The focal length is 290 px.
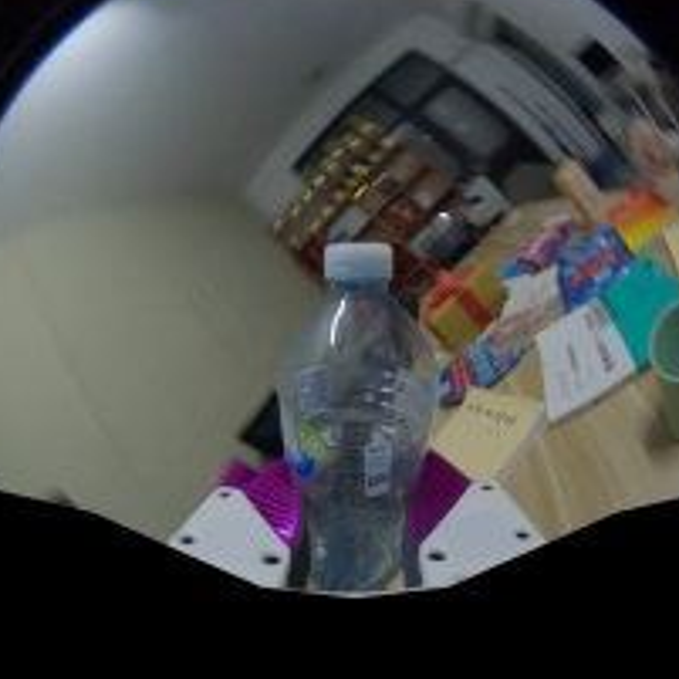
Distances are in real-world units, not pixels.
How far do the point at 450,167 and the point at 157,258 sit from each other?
3042 mm

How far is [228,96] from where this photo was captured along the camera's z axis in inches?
71.00

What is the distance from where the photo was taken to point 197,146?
2.109 m

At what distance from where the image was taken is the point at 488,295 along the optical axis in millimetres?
633

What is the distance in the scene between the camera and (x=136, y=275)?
163.8 centimetres

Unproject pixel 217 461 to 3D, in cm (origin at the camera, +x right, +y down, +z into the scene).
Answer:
(-64.5, 64.0, 136.4)

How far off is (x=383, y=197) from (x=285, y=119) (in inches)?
61.27

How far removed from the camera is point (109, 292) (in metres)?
1.399

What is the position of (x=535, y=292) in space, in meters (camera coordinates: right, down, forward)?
(0.422, -0.100, 0.530)

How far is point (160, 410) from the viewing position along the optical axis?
1.303m

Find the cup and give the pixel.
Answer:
(677, 376)

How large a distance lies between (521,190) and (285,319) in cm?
249.5

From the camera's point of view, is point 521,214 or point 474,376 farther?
point 521,214

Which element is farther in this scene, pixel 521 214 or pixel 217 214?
pixel 217 214

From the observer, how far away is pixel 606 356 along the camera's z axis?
260 mm

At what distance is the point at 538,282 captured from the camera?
0.544 metres

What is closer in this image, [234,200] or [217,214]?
[217,214]

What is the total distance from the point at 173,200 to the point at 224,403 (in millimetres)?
2164

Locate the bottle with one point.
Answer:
(359, 427)
